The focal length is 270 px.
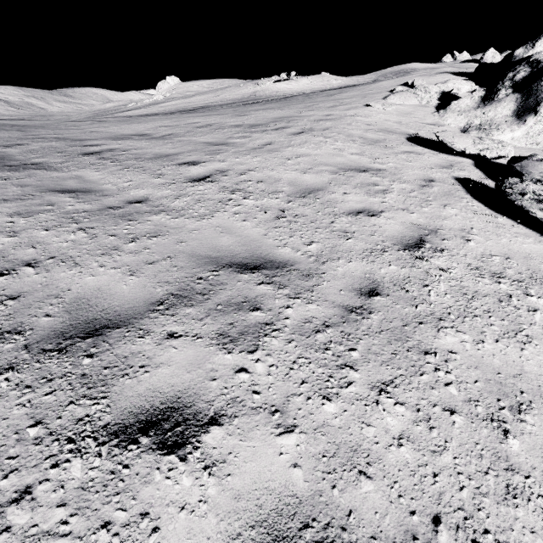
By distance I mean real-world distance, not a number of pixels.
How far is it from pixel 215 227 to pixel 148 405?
2731 mm

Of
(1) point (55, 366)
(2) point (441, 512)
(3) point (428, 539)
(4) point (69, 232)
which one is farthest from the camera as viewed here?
(4) point (69, 232)

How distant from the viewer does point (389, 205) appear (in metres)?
4.79

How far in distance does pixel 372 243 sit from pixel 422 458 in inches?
104

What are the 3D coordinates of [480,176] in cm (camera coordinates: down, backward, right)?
(-219, -623, 480)

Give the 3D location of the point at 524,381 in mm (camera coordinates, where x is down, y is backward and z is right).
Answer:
(904, -2234, 2084)

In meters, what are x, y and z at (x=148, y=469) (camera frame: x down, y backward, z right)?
(1.13, -1.54, -0.70)

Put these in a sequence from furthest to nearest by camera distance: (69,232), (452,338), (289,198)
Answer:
(289,198)
(69,232)
(452,338)

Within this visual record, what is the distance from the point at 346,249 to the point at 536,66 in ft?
36.6

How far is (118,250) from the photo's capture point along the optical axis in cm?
340

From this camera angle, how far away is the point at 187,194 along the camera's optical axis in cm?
498

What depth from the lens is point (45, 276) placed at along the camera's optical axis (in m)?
2.90

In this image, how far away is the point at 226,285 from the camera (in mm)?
2945

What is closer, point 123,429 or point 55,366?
point 123,429

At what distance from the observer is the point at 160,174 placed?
19.0 ft

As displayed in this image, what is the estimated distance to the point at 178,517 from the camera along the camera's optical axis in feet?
4.56

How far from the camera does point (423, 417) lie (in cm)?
191

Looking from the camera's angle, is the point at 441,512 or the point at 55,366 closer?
the point at 441,512

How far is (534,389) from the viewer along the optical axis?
2180mm

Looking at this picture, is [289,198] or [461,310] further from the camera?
[289,198]

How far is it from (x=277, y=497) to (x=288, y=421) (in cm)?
41

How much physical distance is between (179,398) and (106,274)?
1.82 metres

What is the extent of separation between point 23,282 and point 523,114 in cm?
1320
